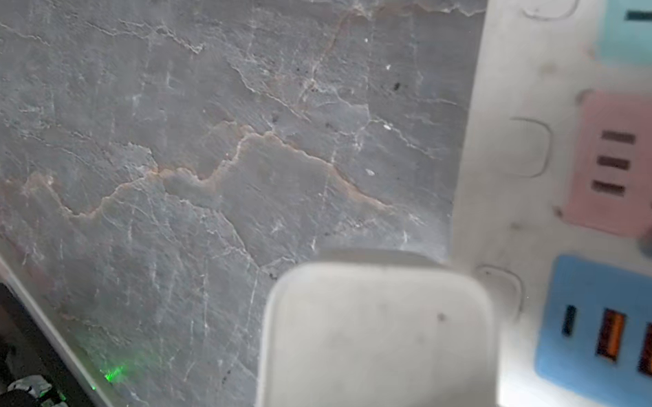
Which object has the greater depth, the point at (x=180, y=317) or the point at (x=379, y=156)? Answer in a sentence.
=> The point at (x=180, y=317) is the farther one.
